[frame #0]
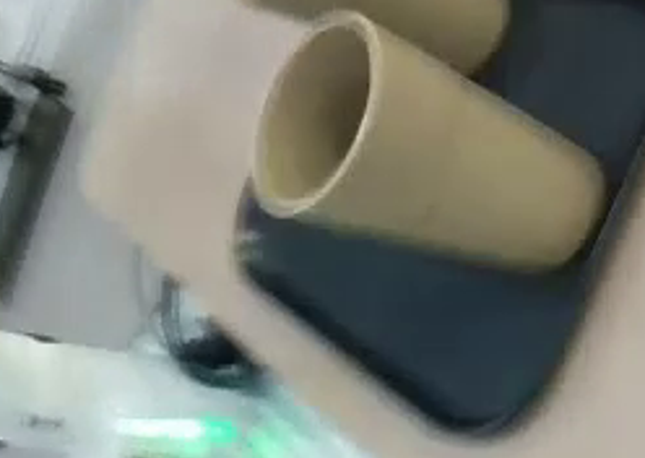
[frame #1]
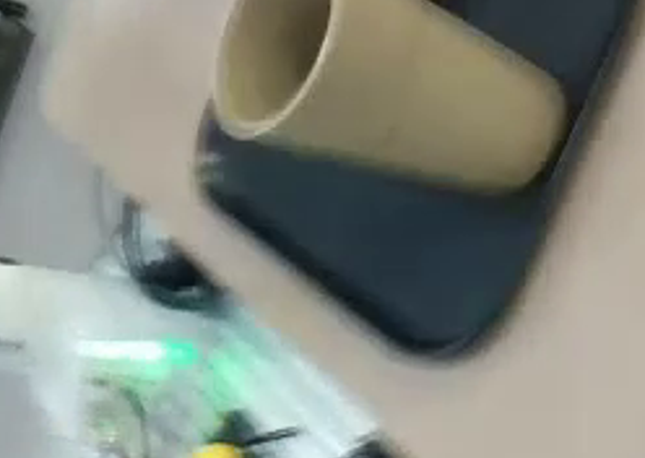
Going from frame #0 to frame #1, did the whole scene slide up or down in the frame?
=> Up.
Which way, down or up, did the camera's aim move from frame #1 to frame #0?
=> Up.
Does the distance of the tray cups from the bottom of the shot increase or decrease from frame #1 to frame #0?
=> Decrease.
